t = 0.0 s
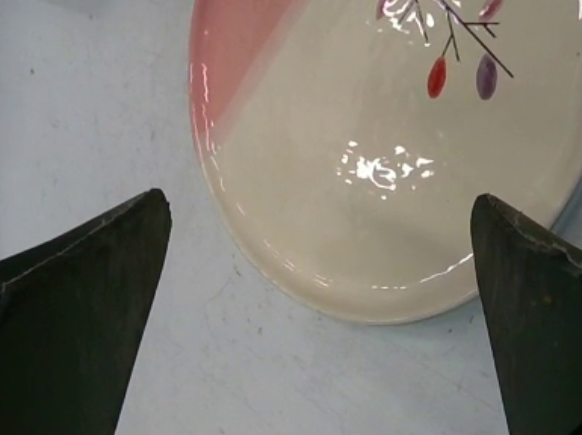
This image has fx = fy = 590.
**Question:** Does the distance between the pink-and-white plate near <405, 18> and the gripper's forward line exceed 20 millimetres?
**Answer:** Yes.

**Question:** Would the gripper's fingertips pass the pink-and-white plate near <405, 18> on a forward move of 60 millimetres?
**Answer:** No.

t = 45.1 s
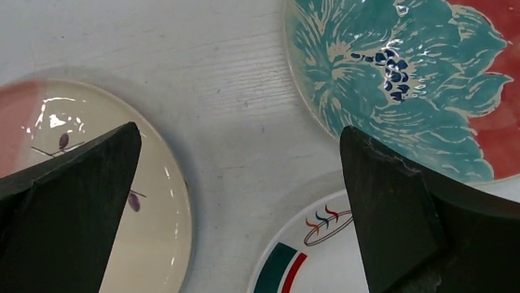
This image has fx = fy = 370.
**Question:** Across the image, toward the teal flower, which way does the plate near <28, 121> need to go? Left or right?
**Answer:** Right.

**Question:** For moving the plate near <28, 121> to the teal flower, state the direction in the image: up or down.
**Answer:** Up.

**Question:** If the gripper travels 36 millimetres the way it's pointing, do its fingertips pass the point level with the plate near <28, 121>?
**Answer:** No.

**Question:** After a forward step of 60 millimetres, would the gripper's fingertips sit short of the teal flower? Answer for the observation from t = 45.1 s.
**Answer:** Yes.

